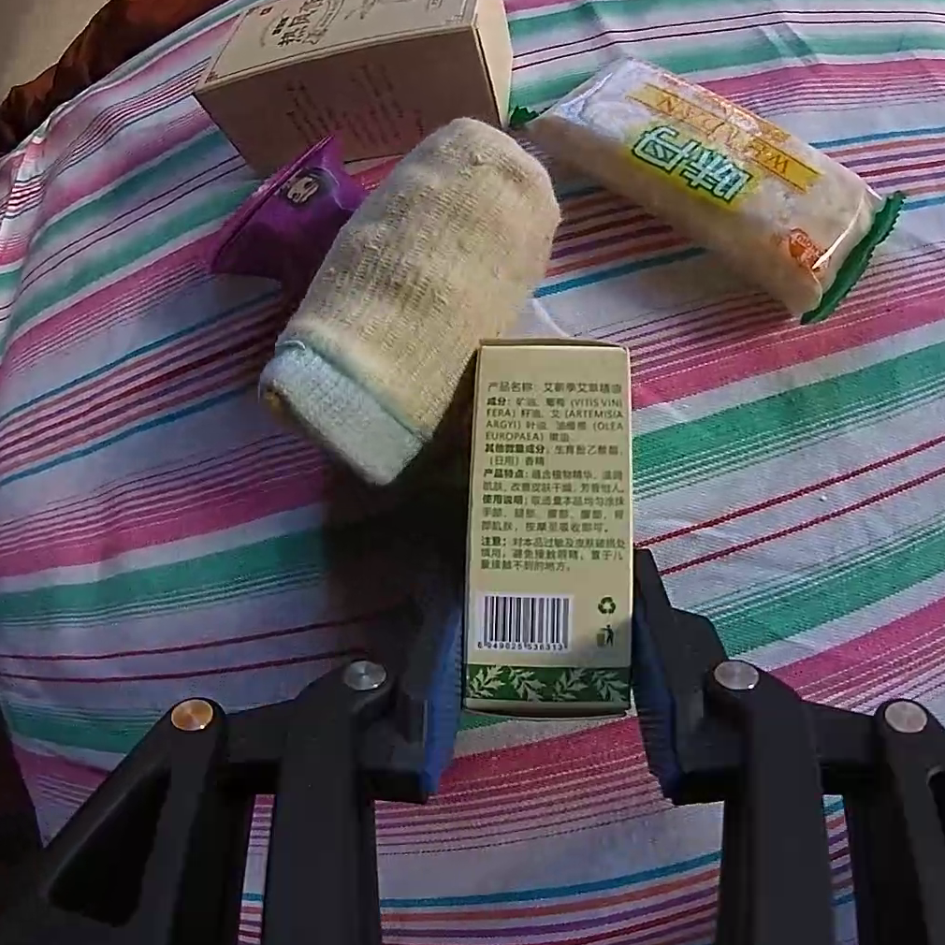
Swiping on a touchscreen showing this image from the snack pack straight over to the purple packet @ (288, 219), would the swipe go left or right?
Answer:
left
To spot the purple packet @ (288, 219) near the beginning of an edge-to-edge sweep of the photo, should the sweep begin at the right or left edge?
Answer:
left
